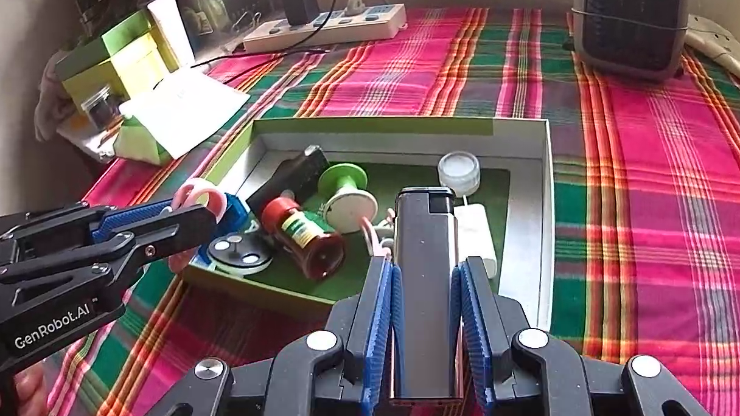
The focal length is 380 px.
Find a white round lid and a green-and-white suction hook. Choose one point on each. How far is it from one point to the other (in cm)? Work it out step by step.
White round lid: at (459, 170), depth: about 24.3 cm
Green-and-white suction hook: at (344, 181), depth: about 23.9 cm
Offset across the image: about 7.5 cm
Depth offset = 24.3 - 23.9 = 0.4 cm
Distance = sqrt(offset across the image^2 + depth offset^2) = sqrt(7.5^2 + 0.4^2) = 7.5 cm
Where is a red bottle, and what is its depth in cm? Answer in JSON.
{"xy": [317, 250], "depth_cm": 19.8}
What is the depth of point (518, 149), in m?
0.262
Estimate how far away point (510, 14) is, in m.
0.497
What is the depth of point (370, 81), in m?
0.384
